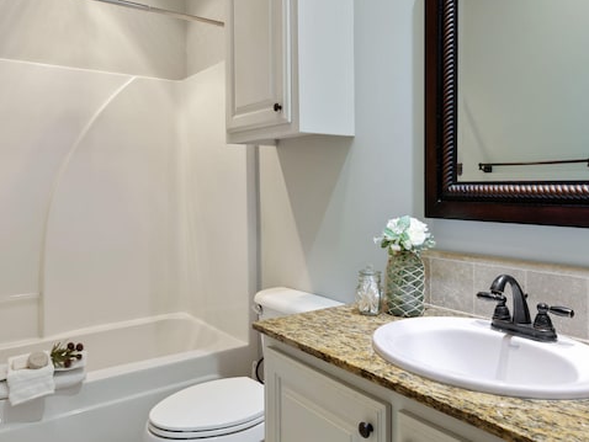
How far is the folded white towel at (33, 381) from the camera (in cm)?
177.0
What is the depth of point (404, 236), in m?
1.37
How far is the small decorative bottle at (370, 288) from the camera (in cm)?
141.8
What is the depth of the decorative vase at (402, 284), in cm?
137.2
